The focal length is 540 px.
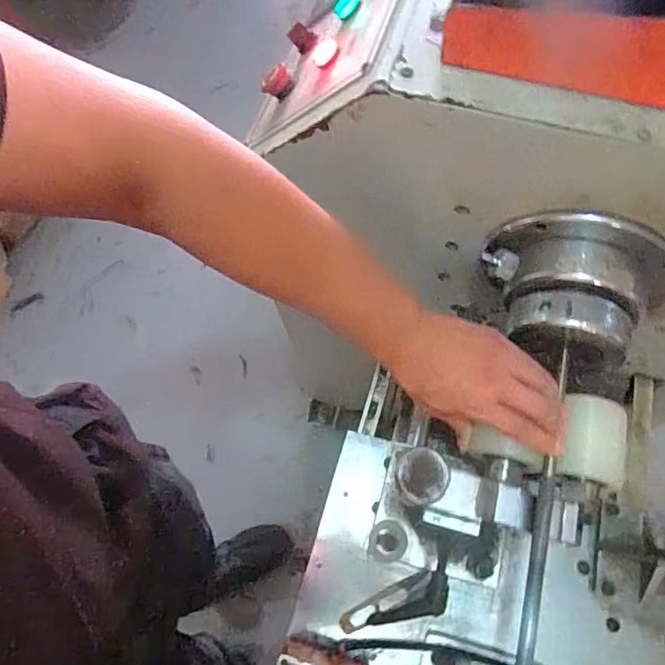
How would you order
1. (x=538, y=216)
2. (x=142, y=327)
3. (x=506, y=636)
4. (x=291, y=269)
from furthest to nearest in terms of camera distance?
(x=142, y=327), (x=506, y=636), (x=538, y=216), (x=291, y=269)

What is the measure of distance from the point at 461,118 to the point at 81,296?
1.46 metres

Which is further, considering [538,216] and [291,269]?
[538,216]

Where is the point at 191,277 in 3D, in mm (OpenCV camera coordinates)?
(-408, -169, 1628)

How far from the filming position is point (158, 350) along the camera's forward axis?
5.198 feet

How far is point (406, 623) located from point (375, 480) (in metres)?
0.14

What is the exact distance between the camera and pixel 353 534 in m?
0.61

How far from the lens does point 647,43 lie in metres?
0.35

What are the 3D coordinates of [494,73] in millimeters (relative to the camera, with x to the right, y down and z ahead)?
(130, -208, 404)

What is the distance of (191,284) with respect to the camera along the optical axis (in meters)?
1.62

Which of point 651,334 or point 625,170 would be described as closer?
point 625,170

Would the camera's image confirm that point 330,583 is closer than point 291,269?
No

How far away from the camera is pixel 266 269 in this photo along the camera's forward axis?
0.39 metres

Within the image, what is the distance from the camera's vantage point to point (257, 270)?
38.8cm

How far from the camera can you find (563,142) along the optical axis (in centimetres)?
39.9

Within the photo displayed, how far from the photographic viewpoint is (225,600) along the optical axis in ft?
4.13

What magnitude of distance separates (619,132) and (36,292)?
160.6cm

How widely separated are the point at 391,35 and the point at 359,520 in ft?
1.62

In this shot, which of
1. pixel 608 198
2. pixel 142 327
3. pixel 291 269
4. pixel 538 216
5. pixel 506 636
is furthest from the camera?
pixel 142 327

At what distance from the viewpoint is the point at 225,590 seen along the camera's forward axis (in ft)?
4.15

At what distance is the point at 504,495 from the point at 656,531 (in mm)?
235

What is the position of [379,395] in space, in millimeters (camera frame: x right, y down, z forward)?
(68, 87, 768)

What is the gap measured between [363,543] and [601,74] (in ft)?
1.68
